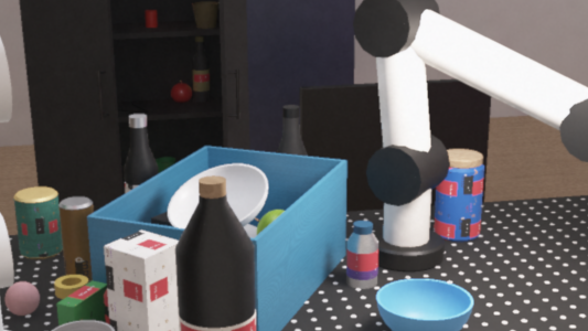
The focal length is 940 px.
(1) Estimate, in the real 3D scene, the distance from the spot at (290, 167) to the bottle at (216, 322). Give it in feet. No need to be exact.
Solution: Roughly 2 ft.
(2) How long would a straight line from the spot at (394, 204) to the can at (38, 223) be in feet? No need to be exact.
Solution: Roughly 2 ft.
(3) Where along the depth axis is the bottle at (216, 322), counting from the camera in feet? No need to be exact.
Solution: Roughly 3 ft.
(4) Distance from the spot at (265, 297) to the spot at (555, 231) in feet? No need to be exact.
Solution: Roughly 2 ft.
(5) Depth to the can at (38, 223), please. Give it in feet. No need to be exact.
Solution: Roughly 5 ft.
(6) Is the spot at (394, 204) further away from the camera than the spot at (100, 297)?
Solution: Yes.
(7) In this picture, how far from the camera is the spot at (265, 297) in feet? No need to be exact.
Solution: Roughly 4 ft.
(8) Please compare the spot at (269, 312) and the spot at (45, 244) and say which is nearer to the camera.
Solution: The spot at (269, 312).
